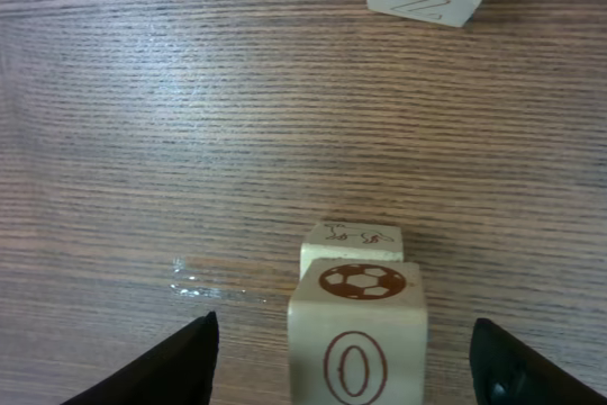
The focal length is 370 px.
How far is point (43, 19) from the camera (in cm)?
13.6
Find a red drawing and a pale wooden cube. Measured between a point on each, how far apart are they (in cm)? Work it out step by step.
Red drawing: at (353, 341), depth: about 8.2 cm
Pale wooden cube: at (359, 308), depth: about 8.3 cm
Gap across the image: about 0.7 cm
Depth gap = 8.3 - 8.2 = 0.1 cm
Distance = sqrt(gap across the image^2 + depth gap^2) = sqrt(0.7^2 + 0.1^2) = 0.7 cm
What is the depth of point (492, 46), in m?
0.117
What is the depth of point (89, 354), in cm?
16.8
